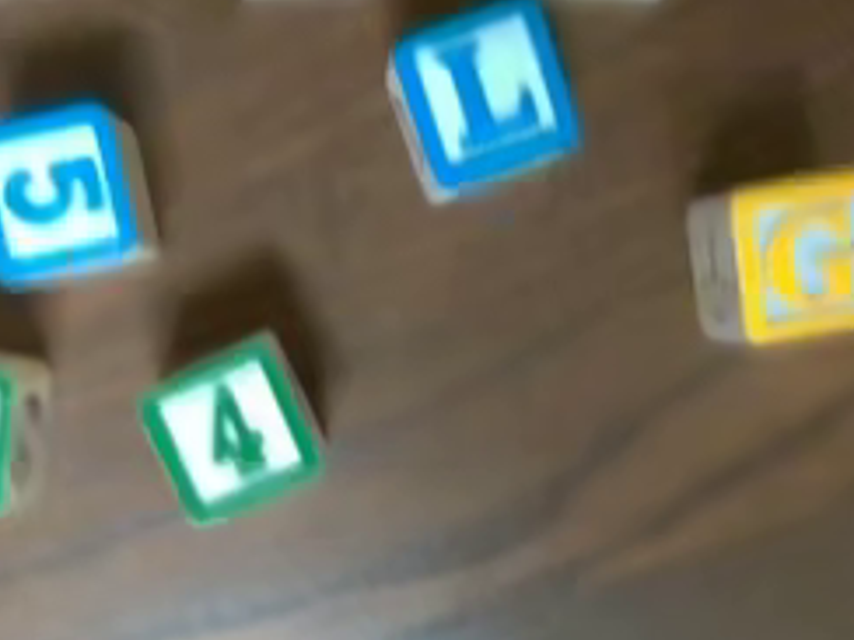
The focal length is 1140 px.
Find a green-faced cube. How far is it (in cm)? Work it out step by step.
Location: (225, 410)
Edges: (166, 466), (304, 397)
Size in the image = sqrt((304 - 166)^2 + (466 - 397)^2) = 154 px
Real size: about 3.2 cm
Distance from the camera = focal length * real size / size in the image = 1140 * 3.2 / 154 = 23.7 cm
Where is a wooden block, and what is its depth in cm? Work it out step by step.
Location: (785, 236)
Edges: (780, 182), (802, 338)
Size in the image = sqrt((802 - 780)^2 + (338 - 182)^2) = 158 px
Real size: about 3.1 cm
Distance from the camera = focal length * real size / size in the image = 1140 * 3.1 / 158 = 22.4 cm
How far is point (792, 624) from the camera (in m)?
0.269
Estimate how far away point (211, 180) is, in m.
0.253
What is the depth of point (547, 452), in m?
0.263
